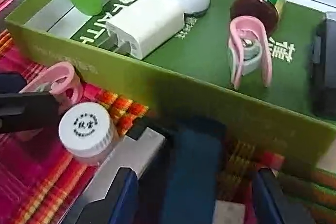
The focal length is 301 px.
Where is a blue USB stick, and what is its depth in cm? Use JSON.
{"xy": [192, 181], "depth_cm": 12.2}
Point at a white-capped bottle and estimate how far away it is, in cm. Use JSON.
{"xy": [90, 132], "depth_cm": 13.2}
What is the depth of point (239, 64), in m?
0.15
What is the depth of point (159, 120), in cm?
15.5
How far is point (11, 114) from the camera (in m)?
0.12
